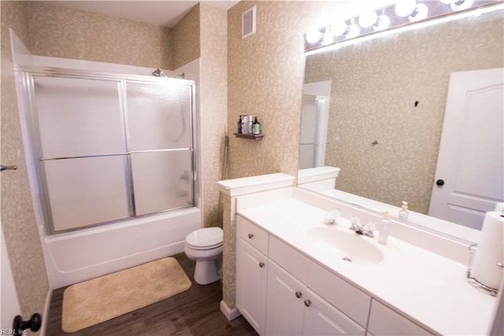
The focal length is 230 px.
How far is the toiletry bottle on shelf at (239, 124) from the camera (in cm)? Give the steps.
Opposite edges: (240, 115), (240, 133)
True span ~ 18.6 cm
Span in pixels = 133 - 115 = 18 px
Distance from the camera = focal length * true span / span in pixels = 230 * 18.6 / 18 = 237.7 cm
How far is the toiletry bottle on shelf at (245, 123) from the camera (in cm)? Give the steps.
Opposite edges: (244, 114), (245, 134)
True span ~ 18.6 cm
Span in pixels = sqrt((245 - 244)**2 + (134 - 114)**2) = 20 px
Distance from the camera = focal length * true span / span in pixels = 230 * 18.6 / 20 = 213.9 cm
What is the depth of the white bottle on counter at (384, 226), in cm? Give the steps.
Opposite edges: (387, 211), (382, 244)
True span ~ 17.6 cm
Span in pixels = sqrt((387 - 382)**2 + (244 - 211)**2) = 33 px
Distance from the camera = focal length * true span / span in pixels = 230 * 17.6 / 33 = 122.7 cm
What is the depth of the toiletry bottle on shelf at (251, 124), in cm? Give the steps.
Opposite edges: (251, 114), (251, 134)
True span ~ 18.6 cm
Span in pixels = 134 - 114 = 20 px
Distance from the camera = focal length * true span / span in pixels = 230 * 18.6 / 20 = 213.9 cm
